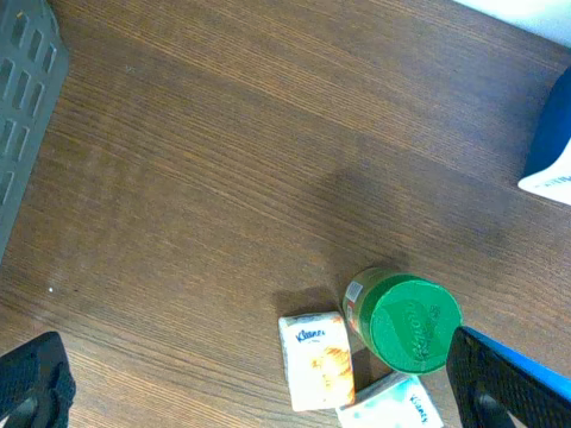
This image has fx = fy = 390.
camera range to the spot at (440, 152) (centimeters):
36.8
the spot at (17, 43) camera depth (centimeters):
24.9
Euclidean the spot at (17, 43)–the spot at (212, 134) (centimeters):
15.9
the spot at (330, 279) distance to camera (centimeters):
35.4
